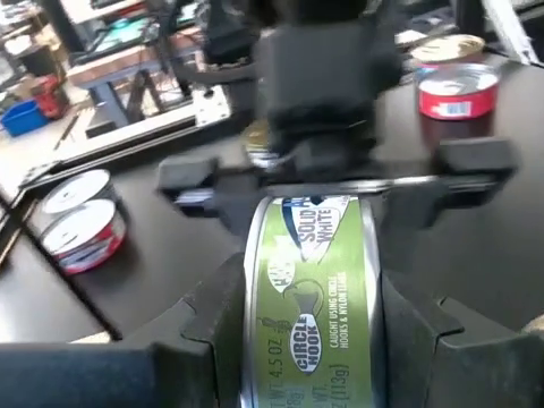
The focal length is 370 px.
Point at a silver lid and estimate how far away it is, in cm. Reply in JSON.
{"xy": [79, 188], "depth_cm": 47.0}
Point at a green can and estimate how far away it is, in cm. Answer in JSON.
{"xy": [314, 358], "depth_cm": 8.2}
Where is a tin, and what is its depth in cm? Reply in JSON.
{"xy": [84, 236], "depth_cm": 38.0}
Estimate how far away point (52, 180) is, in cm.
56.8
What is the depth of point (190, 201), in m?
0.20
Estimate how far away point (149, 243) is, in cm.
39.4
